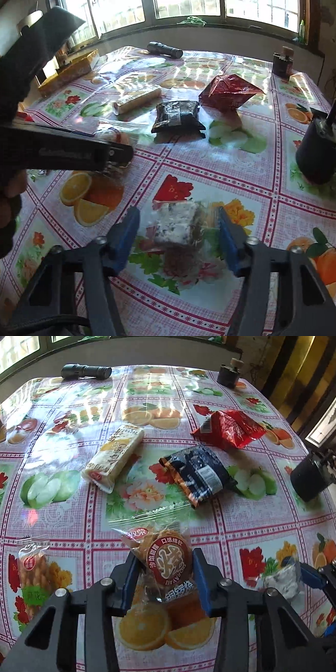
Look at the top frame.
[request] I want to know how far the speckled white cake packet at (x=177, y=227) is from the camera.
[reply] About 93 millimetres.
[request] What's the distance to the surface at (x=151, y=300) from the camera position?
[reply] About 87 millimetres.
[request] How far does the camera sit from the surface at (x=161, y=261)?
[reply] About 106 millimetres.
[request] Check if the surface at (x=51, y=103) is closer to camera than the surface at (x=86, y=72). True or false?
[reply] True.
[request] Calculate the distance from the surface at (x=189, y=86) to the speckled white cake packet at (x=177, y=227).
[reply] About 255 millimetres.
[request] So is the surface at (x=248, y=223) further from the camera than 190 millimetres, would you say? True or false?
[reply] False.
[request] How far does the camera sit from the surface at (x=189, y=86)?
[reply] About 264 millimetres.
